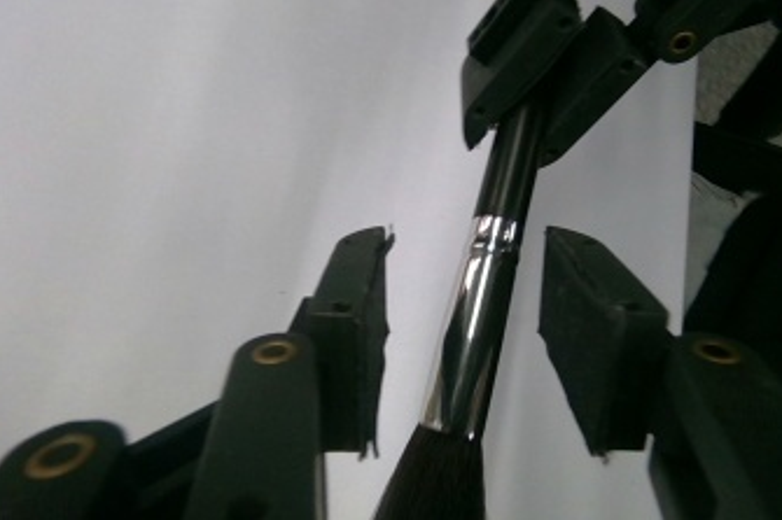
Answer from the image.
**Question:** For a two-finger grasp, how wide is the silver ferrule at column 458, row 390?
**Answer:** That'd be about 0.013 m.

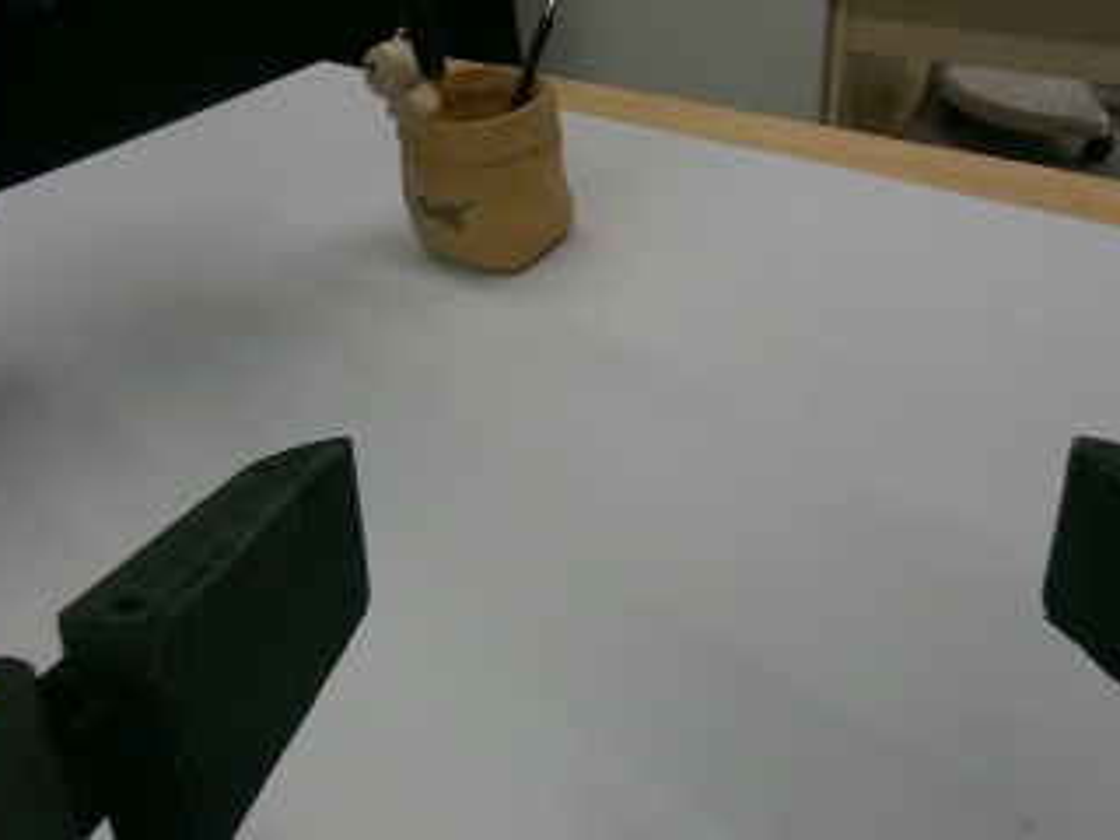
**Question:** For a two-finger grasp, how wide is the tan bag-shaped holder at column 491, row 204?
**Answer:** That'd be about 0.078 m.

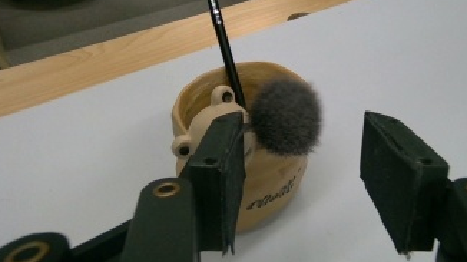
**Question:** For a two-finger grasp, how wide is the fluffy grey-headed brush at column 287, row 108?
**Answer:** That'd be about 0.021 m.

